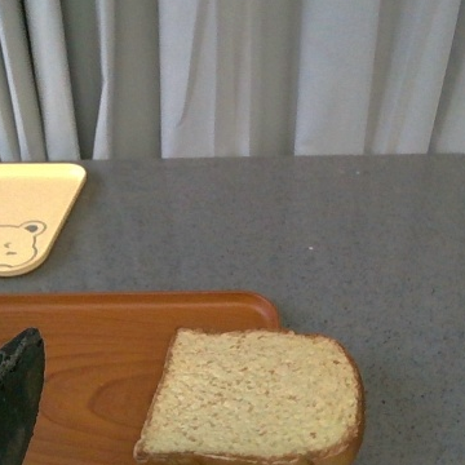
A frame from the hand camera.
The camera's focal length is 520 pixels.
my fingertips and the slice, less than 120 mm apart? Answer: No
